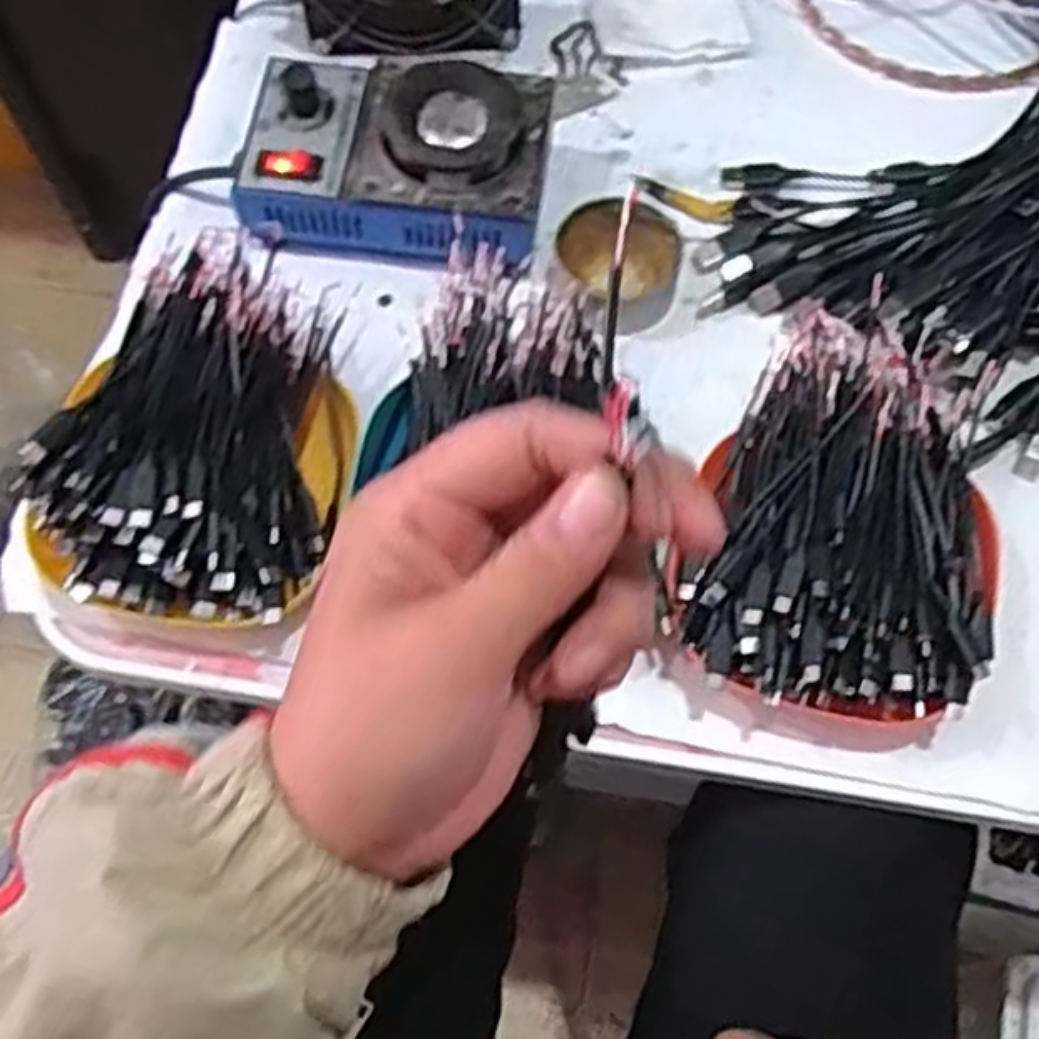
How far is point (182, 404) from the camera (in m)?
0.473
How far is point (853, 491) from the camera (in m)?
0.469
